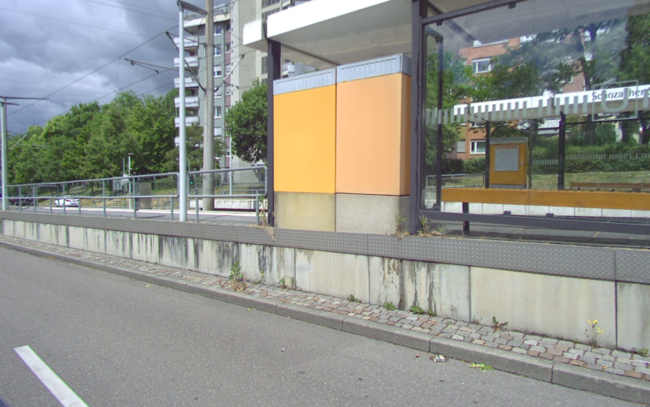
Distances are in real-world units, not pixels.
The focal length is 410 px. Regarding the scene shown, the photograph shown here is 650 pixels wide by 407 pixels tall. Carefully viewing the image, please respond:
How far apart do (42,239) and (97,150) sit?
41.3 meters

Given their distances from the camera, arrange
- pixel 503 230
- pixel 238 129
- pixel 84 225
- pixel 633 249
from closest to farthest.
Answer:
pixel 633 249, pixel 503 230, pixel 84 225, pixel 238 129

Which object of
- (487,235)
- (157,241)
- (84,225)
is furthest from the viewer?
(84,225)

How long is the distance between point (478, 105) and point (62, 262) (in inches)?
358

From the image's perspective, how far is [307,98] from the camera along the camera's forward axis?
17.6 feet

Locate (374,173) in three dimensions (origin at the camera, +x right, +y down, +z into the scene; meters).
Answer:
(0.58, -0.34, 4.81)

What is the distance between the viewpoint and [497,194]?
4214 millimetres

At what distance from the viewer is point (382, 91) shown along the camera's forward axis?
4.72 m

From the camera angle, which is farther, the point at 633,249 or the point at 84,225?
the point at 84,225

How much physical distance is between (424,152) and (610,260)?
1.95 meters

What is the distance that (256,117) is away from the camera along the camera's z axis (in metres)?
31.8

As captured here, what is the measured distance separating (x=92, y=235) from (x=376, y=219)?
7880 mm

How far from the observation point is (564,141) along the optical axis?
13233 mm

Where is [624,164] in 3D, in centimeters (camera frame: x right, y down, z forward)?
(1642, -206, 2304)

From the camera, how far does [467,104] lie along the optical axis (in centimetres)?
418

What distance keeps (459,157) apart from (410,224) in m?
0.96

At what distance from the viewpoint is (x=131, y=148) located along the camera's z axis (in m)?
49.7

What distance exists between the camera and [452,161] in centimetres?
439

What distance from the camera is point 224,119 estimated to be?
55.4 metres

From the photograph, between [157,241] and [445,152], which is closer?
[445,152]

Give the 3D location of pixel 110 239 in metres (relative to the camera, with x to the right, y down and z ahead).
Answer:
(-4.85, 0.80, 9.10)

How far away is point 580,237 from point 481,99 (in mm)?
1553

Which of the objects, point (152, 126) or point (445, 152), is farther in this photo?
point (152, 126)
